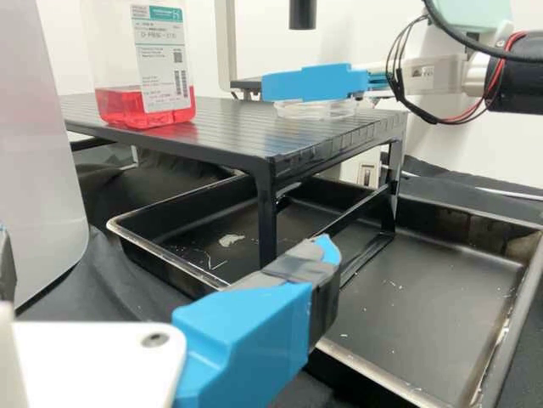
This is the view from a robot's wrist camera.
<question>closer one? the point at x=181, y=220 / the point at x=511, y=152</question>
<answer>The point at x=181, y=220</answer>
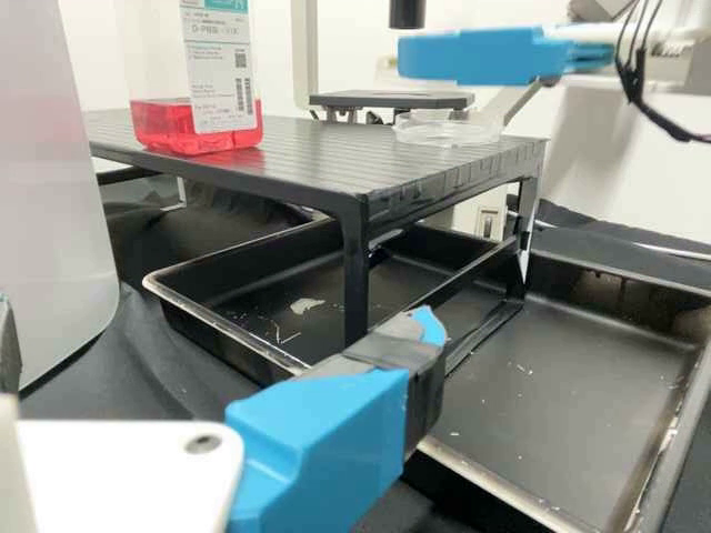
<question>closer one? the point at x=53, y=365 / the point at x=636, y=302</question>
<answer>The point at x=53, y=365</answer>
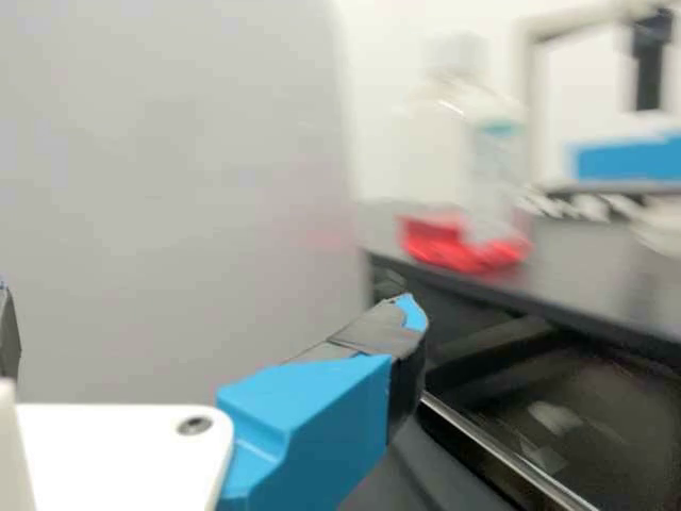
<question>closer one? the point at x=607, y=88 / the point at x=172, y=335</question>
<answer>The point at x=172, y=335</answer>
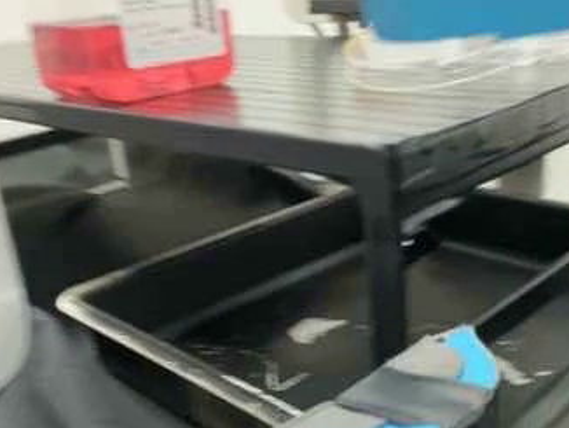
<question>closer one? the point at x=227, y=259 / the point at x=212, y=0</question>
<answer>The point at x=212, y=0</answer>
